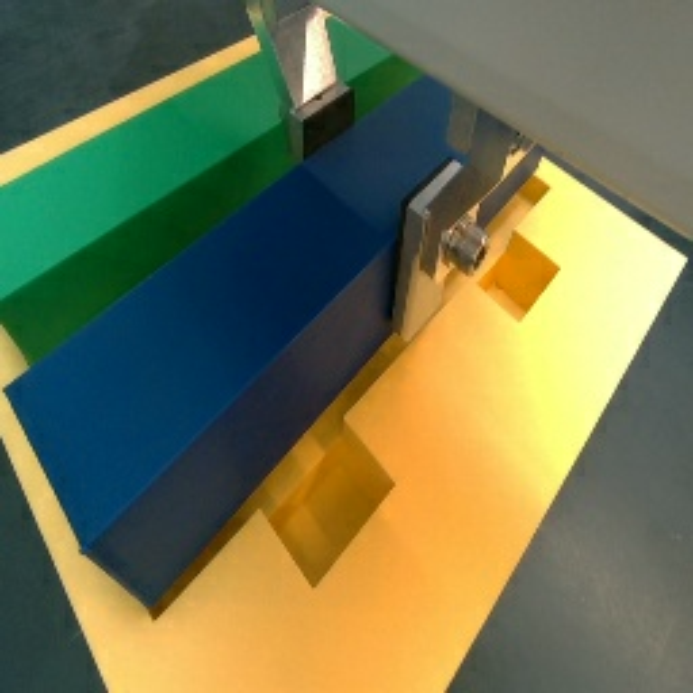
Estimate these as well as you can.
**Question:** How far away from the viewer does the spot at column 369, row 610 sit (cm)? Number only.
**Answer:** 11.0

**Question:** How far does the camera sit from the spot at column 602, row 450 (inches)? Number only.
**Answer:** 7.6

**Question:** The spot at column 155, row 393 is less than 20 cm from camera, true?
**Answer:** yes

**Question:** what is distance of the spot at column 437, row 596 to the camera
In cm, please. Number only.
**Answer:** 11.2

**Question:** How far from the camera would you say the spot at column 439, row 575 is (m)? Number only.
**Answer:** 0.115

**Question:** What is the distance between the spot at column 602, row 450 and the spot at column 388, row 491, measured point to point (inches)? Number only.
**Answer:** 4.9

